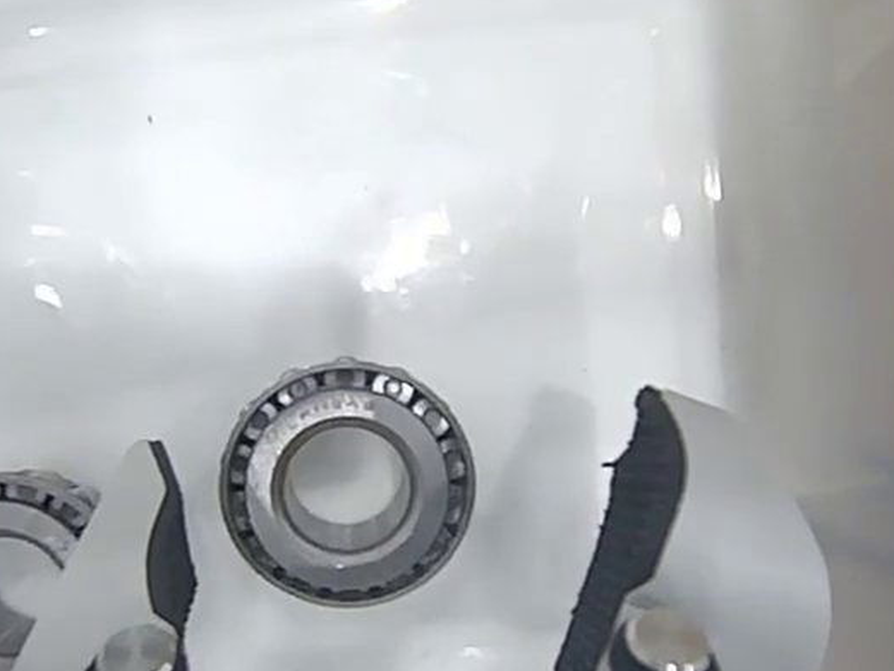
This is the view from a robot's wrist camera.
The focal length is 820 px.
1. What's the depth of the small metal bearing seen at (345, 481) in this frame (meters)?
Maybe 0.130 meters.
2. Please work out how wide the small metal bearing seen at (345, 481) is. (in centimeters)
Maybe 3.7 centimeters.
